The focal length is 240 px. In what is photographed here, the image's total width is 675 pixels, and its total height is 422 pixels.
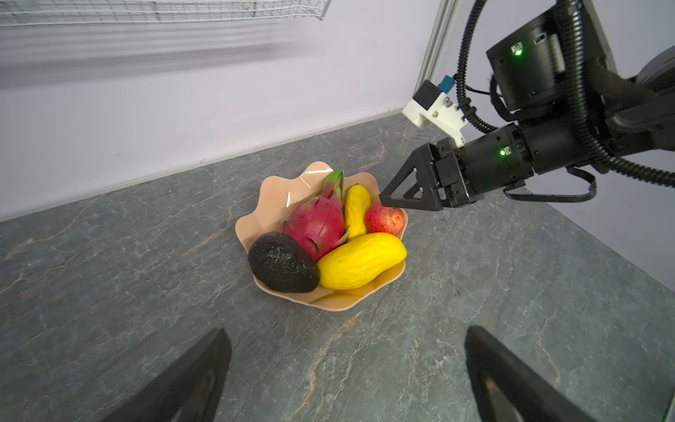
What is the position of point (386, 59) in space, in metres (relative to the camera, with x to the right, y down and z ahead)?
(0.123, -0.375, 0.642)

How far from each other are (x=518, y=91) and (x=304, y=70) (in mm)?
452

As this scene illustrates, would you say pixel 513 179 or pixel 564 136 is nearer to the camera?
pixel 564 136

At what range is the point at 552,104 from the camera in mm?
204

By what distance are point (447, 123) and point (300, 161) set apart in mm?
342

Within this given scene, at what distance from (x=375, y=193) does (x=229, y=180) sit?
297 mm

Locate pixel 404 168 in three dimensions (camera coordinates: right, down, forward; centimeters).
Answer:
(7.2, -4.2, 27.1)

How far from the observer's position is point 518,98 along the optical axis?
209mm

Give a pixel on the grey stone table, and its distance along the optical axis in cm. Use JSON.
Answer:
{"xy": [109, 256], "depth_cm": 35.9}

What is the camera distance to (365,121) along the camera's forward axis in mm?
685

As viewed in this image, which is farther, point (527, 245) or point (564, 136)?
point (527, 245)

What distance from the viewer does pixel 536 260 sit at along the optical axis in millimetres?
432

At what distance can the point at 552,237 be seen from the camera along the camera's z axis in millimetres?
472

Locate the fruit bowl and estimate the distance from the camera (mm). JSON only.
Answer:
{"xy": [278, 190], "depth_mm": 408}

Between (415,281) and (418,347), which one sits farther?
(415,281)

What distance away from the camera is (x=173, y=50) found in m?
0.396

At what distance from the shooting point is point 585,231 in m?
0.491

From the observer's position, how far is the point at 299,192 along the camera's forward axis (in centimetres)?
42.8

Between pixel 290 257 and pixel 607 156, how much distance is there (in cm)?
30.0
